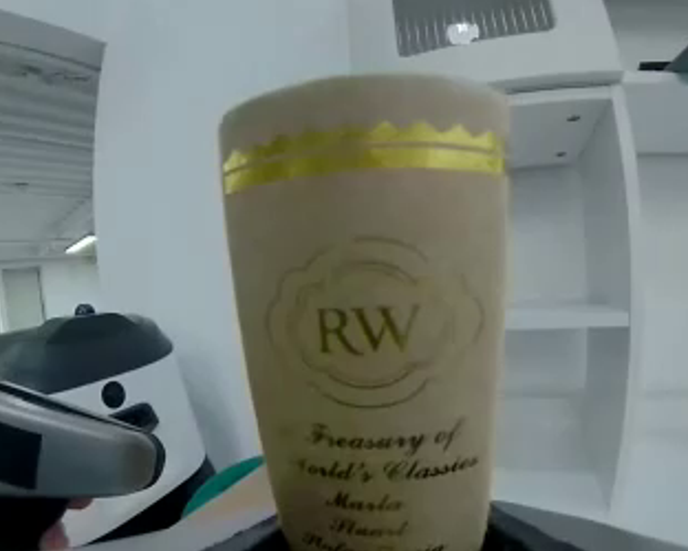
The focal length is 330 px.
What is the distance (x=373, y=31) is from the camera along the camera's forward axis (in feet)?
1.270

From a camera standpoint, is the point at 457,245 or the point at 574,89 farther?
the point at 574,89

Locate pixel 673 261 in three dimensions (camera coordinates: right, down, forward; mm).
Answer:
(551, -51, 409)

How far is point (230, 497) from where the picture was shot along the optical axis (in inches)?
22.39

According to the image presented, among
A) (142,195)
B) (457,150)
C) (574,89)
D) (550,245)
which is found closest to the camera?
(457,150)

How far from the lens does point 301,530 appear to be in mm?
56

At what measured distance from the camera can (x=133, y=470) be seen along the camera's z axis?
110 mm

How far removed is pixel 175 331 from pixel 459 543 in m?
1.096

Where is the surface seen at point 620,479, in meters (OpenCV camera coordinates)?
(0.309, 0.221, 0.249)

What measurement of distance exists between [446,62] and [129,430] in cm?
42.3

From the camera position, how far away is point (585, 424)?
0.415 metres

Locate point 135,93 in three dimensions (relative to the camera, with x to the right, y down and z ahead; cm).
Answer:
(-79.5, -70.5, 115.6)

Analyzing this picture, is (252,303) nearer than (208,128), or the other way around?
(252,303)

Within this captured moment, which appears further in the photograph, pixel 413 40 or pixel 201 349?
pixel 201 349

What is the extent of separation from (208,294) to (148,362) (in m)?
0.263

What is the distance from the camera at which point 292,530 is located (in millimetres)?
59

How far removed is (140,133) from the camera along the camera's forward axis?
111.6 cm

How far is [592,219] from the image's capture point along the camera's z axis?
41.0 centimetres

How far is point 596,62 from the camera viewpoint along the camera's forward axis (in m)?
0.262

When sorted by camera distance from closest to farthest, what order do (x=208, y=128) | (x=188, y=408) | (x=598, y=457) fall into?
(x=598, y=457) < (x=188, y=408) < (x=208, y=128)

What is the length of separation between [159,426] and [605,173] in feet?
3.010

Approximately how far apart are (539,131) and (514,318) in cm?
25.1

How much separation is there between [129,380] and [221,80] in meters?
0.812
